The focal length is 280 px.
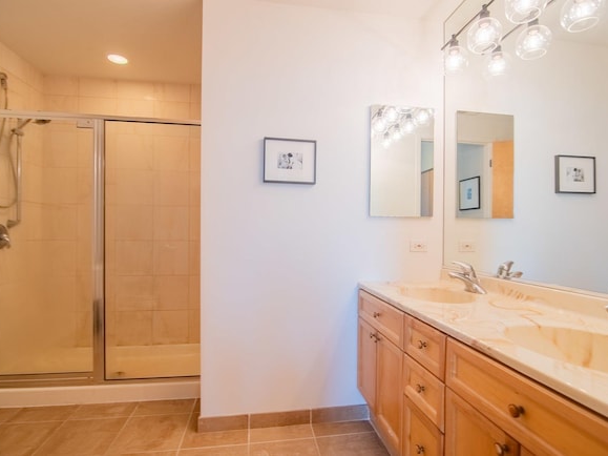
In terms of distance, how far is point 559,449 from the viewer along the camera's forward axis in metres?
0.59

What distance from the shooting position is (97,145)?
2.14 meters

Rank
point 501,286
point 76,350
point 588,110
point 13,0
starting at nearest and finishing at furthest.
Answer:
1. point 588,110
2. point 501,286
3. point 13,0
4. point 76,350

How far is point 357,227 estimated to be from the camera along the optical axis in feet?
5.76

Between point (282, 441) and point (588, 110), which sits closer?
point (588, 110)

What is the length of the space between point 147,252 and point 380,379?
2210mm

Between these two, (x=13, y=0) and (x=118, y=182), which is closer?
(x=13, y=0)

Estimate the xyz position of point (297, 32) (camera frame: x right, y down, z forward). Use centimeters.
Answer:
(-4, -119, 169)

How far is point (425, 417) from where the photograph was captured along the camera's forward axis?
3.44 ft

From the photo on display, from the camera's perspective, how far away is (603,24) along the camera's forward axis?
3.42 feet

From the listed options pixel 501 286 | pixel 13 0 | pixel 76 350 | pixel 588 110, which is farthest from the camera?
pixel 76 350

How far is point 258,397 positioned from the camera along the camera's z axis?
1.66 m

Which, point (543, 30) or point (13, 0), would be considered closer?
point (543, 30)

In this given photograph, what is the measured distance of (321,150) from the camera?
5.63 ft

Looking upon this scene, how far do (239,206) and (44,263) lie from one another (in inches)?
77.3

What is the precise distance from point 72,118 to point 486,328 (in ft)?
9.26

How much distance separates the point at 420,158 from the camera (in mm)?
1810

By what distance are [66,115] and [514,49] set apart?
2.86m

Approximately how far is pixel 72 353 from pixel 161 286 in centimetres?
77

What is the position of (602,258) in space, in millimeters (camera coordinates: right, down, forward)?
(1120, 116, 1050)

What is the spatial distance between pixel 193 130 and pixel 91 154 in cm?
82

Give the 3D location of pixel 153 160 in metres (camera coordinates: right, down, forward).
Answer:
(-1.37, -0.62, 2.55)

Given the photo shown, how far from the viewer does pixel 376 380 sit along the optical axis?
4.80 feet
